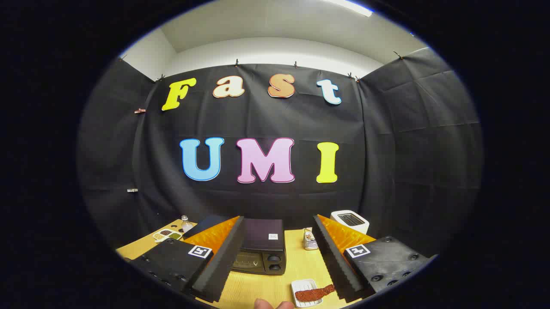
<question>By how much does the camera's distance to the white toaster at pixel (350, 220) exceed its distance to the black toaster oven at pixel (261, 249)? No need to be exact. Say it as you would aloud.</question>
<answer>One hundred sixty-nine millimetres.</answer>
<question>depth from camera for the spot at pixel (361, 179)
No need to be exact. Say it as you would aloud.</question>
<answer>Eight hundred ninety-eight millimetres.</answer>
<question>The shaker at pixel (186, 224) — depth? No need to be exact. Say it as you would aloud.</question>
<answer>Four hundred eighty-four millimetres.</answer>
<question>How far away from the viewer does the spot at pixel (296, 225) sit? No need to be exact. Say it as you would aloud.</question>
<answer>Eight hundred thirty-six millimetres.</answer>
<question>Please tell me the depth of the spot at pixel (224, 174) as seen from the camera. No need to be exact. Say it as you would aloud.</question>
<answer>Eight hundred seventeen millimetres.</answer>
